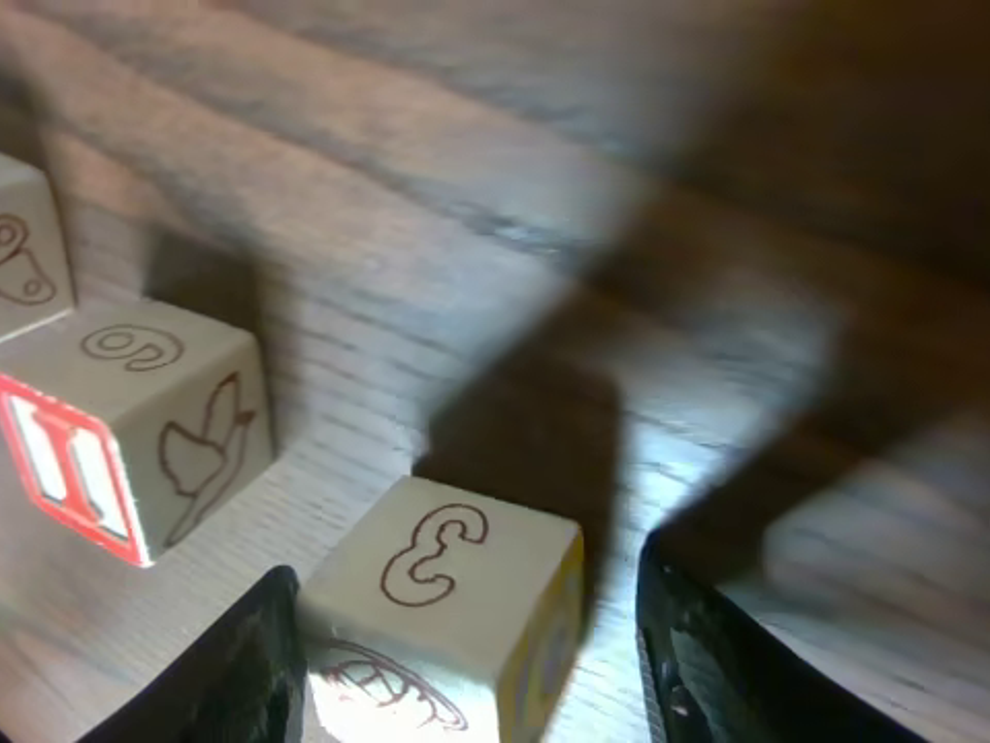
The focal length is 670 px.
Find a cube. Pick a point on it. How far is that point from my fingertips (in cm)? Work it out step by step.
Where the fingertips would meet: pixel (454, 614), depth ≈ 9.5 cm
Cube: pixel (442, 597), depth ≈ 8.6 cm
Ahead = object depth − fingertip depth = 8.6 − 9.5 = -0.9 cm
Right of the fingertips ≈ -0.2 cm
Down from the fingertips ≈ -0.5 cm
Straight-line distance = √(ahead² + right² + down²) = √((-0.9)² + (-0.2)² + (-0.5)²) = 1.0 cm
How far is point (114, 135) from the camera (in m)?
0.108
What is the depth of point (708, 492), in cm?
8.5
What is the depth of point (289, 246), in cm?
10.1
